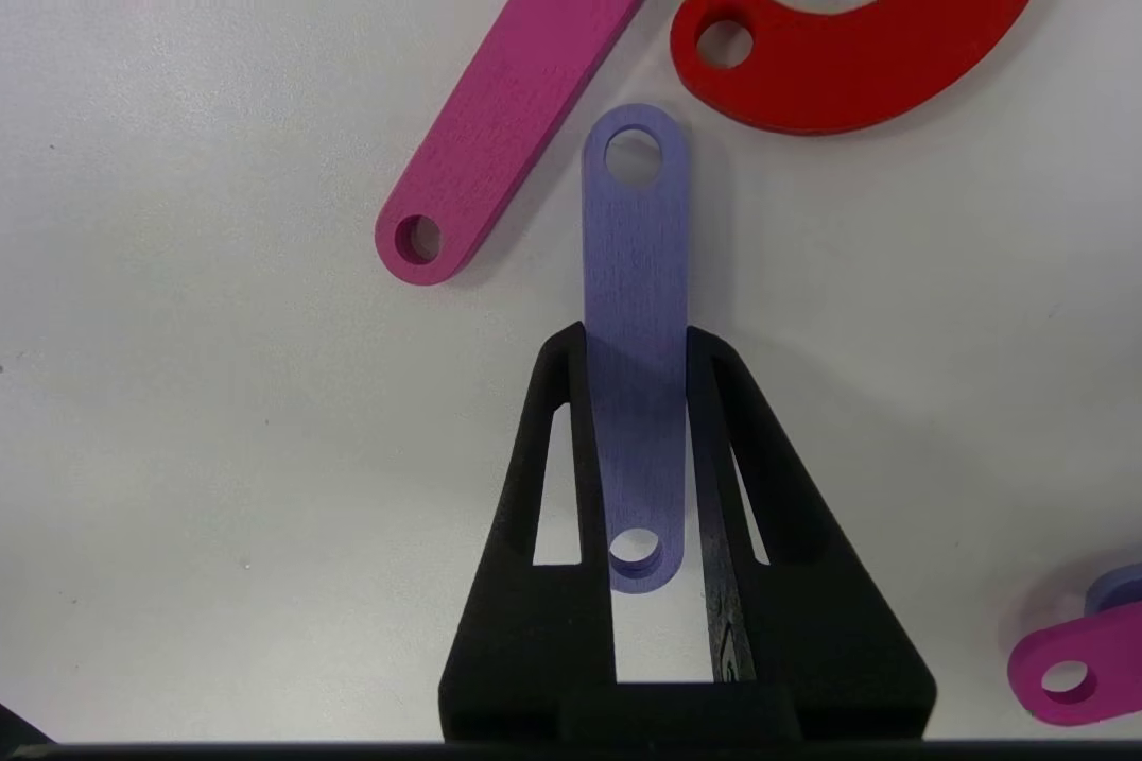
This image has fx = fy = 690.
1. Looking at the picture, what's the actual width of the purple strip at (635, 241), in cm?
About 1.7 centimetres
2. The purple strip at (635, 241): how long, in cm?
About 8.8 centimetres
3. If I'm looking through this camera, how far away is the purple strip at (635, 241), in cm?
About 11.3 centimetres
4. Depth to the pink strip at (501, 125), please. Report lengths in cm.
About 11.9 centimetres
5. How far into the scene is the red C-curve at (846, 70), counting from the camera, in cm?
About 11.2 centimetres
